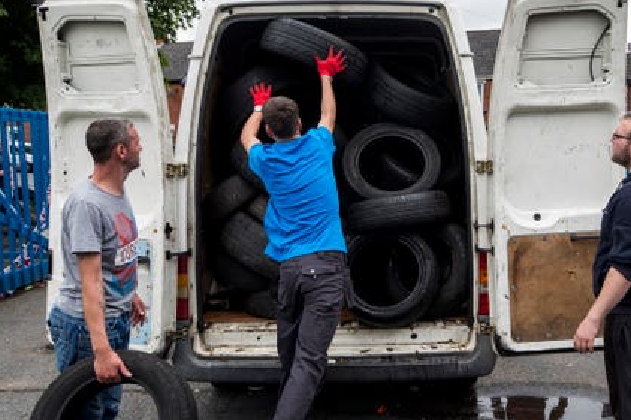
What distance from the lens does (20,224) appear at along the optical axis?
816 centimetres

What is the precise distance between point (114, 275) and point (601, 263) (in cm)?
216

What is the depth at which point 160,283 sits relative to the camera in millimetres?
3587

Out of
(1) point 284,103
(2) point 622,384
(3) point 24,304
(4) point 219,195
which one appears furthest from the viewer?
(3) point 24,304

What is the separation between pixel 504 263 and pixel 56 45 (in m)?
2.69

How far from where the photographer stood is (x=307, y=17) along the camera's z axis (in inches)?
151

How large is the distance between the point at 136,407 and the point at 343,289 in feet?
6.30

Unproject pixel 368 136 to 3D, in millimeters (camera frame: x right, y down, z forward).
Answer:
(350, -479, 4302)

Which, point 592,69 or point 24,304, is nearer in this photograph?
point 592,69

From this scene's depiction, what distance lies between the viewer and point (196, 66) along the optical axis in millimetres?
3765

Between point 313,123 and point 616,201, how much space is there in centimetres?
267

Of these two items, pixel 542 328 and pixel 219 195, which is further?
pixel 219 195

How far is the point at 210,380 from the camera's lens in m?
3.57

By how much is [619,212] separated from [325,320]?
1.45 metres

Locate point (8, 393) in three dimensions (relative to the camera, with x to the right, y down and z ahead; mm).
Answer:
(-2181, 1310, 4758)

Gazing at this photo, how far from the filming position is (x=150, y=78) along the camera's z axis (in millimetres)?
3610

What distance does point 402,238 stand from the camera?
3.96 meters

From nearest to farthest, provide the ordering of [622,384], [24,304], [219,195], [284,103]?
1. [622,384]
2. [284,103]
3. [219,195]
4. [24,304]

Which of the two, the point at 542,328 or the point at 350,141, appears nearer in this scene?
the point at 542,328

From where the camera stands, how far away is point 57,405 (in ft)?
9.35

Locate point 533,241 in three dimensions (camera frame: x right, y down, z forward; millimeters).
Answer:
(1182, 171, 3506)

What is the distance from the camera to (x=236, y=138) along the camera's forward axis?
4.60 metres

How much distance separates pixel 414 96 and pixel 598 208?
143cm
